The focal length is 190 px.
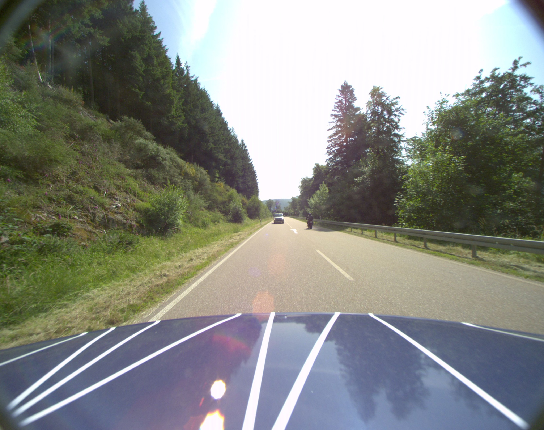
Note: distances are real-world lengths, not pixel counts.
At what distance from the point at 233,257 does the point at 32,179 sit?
30.1ft

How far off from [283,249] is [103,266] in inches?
263

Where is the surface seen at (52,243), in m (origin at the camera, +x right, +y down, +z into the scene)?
(-6.59, 0.80, 5.70)

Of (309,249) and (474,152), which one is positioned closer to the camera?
(309,249)

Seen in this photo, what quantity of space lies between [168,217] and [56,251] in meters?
5.67

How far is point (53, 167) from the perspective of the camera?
8.24 meters

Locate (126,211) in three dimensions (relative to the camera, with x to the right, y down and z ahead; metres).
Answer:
(-8.27, -0.29, 10.79)

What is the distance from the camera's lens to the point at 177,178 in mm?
20569

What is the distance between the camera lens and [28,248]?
5277mm

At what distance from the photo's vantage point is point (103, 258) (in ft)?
21.6

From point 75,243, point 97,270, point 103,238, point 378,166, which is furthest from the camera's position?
point 378,166

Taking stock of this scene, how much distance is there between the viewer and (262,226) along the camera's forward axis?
93.2 ft

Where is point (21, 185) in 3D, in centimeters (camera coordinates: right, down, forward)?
(-991, -125, 754)

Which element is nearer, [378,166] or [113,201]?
[113,201]

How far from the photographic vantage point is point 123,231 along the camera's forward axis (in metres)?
9.42

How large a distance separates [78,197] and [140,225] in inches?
110

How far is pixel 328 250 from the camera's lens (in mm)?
8886

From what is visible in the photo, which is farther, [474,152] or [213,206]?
[213,206]

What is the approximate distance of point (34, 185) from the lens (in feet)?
26.2

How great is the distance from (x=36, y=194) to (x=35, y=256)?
4.48m

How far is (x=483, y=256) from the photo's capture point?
23.3 ft

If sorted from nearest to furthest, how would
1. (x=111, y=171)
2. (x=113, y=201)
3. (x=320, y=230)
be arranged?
1. (x=113, y=201)
2. (x=111, y=171)
3. (x=320, y=230)

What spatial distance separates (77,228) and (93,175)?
586 cm
